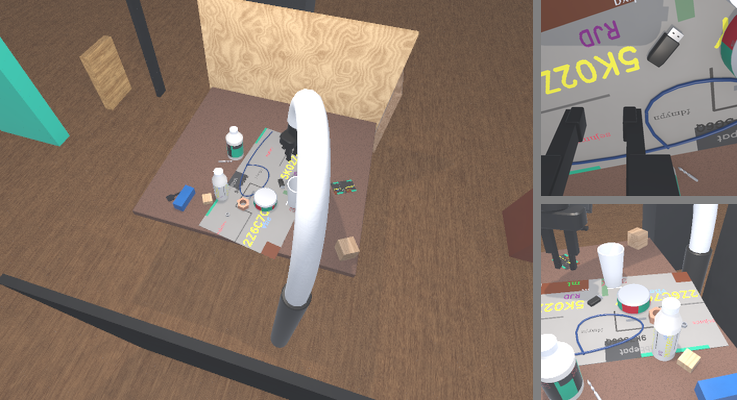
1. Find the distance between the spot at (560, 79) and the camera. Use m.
0.225 m
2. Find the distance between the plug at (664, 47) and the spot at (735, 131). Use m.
0.174 m
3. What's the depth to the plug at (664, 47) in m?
0.198 m
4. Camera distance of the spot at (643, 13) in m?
0.187 m
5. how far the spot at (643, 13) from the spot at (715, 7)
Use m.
0.068 m
